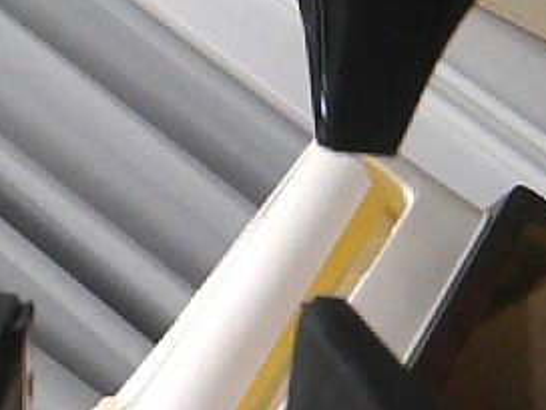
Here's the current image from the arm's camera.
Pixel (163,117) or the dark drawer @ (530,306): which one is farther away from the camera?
pixel (163,117)
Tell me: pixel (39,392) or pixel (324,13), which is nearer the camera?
pixel (324,13)
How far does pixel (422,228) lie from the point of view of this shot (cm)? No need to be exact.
approx. 38 centimeters
